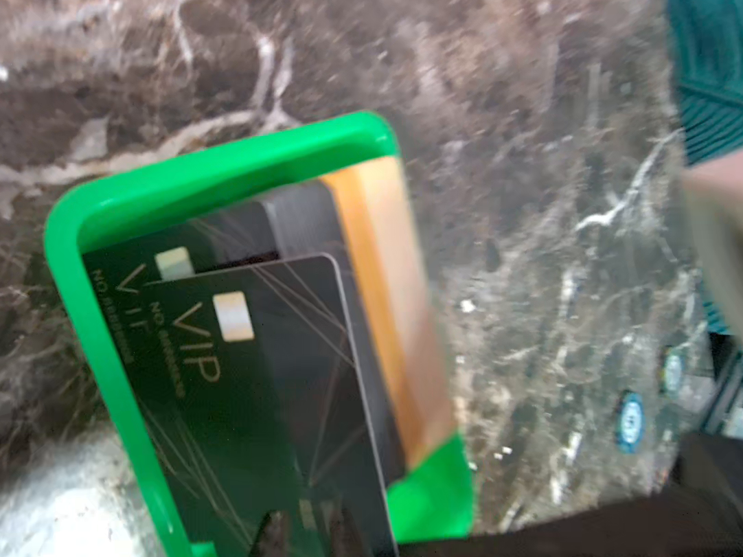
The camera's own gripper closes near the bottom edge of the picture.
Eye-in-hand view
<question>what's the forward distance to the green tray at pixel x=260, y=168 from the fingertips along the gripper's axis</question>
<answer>50 millimetres.</answer>
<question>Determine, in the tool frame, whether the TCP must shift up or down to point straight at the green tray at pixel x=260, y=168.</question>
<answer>Up.</answer>
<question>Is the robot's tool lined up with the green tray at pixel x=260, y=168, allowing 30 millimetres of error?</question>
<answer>No.</answer>
